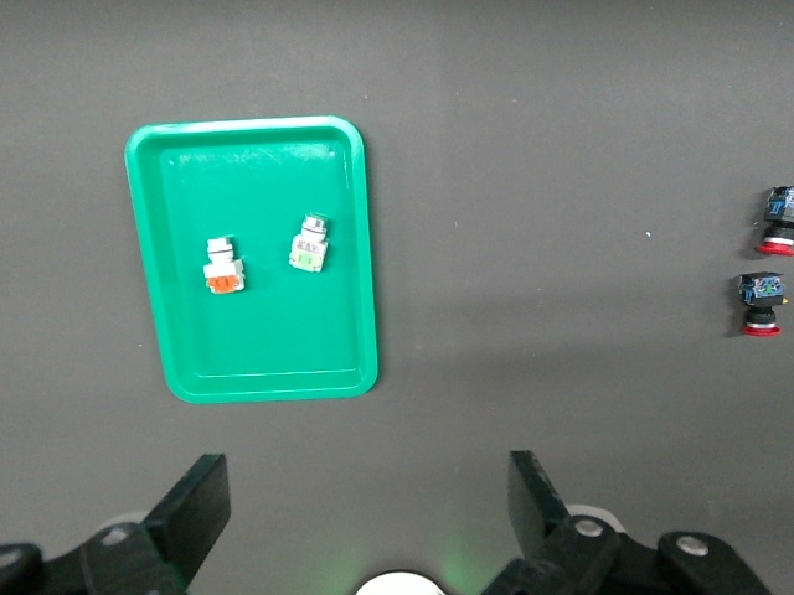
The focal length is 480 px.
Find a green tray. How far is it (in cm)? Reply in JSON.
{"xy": [290, 337], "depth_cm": 60.5}
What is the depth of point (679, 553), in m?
0.096
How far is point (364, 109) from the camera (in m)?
0.538
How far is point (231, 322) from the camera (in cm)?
59.9
